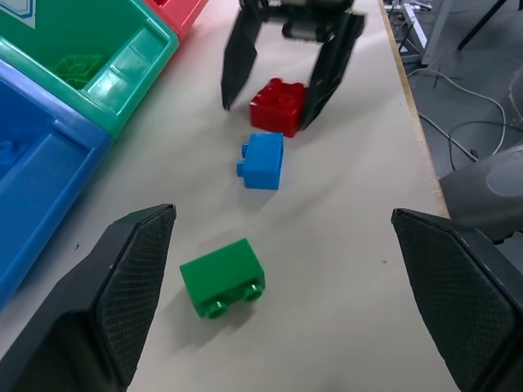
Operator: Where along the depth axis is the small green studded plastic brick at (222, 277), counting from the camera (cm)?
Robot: 13.4 cm from the camera.
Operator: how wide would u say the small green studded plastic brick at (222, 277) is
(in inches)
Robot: Close to 1.2 in.
